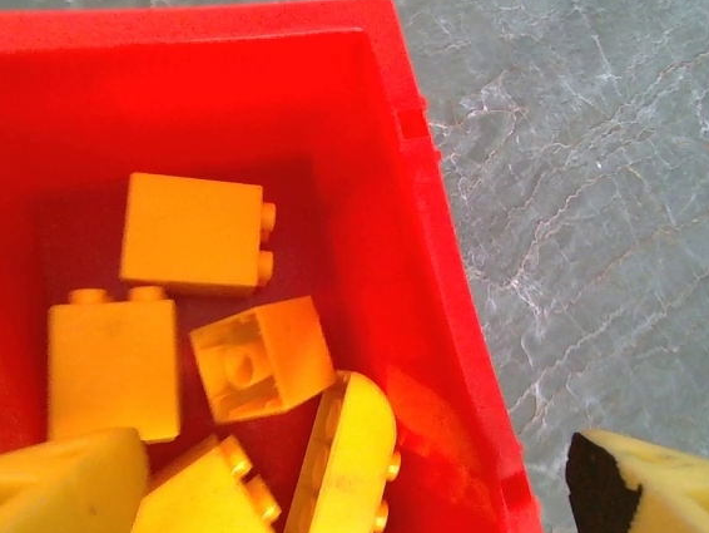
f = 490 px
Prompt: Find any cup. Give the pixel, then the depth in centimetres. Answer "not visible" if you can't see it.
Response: not visible

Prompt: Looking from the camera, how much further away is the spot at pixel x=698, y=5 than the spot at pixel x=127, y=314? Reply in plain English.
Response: The front-to-back separation from the spot at pixel x=127, y=314 back to the spot at pixel x=698, y=5 is 13.4 cm.

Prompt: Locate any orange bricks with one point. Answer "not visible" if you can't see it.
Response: x=194, y=233

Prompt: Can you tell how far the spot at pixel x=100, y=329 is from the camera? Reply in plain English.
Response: From the look of it, the spot at pixel x=100, y=329 is 13.1 cm from the camera.

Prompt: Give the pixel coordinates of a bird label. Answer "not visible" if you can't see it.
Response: not visible

